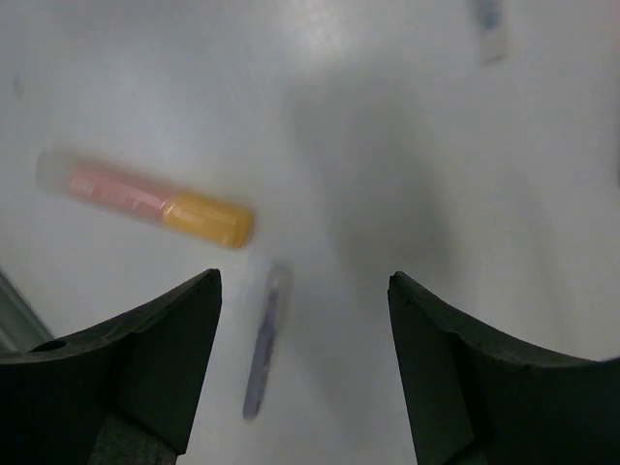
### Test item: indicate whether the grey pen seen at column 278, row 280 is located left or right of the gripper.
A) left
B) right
A

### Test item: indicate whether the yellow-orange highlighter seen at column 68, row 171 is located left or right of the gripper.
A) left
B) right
A

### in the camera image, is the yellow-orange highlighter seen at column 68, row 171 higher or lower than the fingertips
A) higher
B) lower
A

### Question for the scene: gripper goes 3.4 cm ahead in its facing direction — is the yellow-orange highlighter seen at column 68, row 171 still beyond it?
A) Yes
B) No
A

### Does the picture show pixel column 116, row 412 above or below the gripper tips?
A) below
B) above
A

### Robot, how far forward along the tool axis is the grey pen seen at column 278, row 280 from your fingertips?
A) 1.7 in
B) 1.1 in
A

